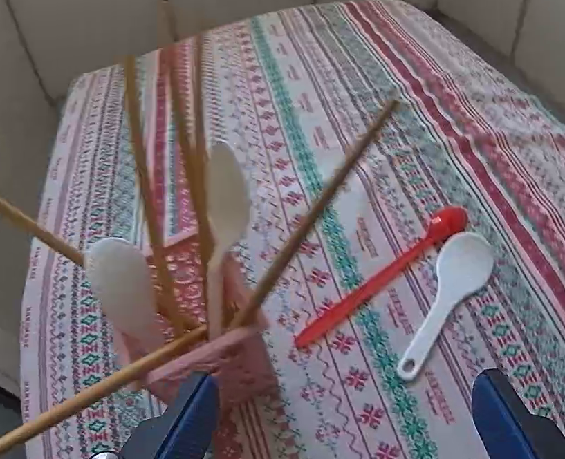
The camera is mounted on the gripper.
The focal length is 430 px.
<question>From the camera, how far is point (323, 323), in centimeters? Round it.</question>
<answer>Approximately 31 centimeters.</answer>
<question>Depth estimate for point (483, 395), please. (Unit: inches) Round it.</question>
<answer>Approximately 4 inches.</answer>
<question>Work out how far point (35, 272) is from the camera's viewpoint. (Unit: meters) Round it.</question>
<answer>Approximately 0.37 meters.</answer>
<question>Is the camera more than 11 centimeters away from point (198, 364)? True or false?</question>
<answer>True.</answer>
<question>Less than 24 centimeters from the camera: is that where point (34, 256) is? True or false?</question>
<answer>False.</answer>
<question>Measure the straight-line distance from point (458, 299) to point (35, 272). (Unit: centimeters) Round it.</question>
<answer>Approximately 38 centimeters.</answer>
